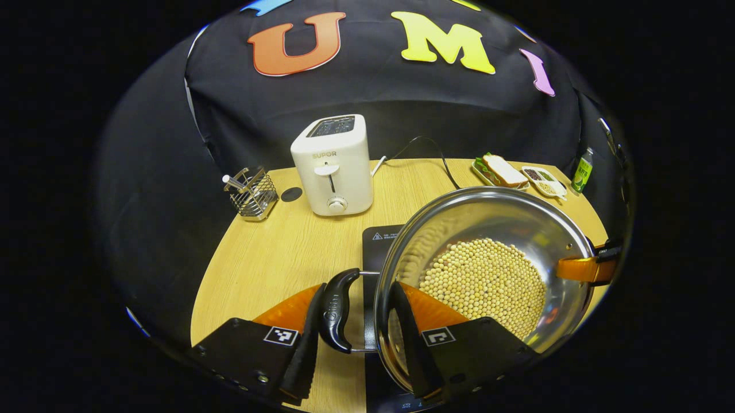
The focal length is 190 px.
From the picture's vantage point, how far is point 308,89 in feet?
1.244

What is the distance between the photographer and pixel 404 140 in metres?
0.504

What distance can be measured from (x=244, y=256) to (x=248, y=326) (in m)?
0.263

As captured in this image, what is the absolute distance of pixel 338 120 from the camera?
1.095ft

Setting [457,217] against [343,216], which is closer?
[457,217]

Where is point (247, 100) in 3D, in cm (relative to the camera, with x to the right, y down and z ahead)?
(-34.4, -35.8, 35.9)

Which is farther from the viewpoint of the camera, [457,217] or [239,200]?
[239,200]

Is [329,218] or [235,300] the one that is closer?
[235,300]

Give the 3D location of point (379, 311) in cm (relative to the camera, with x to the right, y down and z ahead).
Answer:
(0.9, 7.7, 10.4)

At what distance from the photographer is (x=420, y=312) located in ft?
0.286

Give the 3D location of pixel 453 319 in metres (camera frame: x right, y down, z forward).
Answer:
(0.049, 0.069, 0.076)

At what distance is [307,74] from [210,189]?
504 millimetres

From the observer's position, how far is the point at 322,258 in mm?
262

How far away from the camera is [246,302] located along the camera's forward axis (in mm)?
198

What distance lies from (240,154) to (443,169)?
24.47 inches

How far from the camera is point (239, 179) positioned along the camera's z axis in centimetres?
30.9

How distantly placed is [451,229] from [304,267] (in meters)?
0.210

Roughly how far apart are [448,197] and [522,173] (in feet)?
1.503

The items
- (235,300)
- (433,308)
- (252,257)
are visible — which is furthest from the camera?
(252,257)

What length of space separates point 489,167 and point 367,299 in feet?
1.403

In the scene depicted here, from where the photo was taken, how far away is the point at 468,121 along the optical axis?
0.455 metres

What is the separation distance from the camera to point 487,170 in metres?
0.379

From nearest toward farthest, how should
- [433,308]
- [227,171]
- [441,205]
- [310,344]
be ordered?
[310,344]
[433,308]
[441,205]
[227,171]
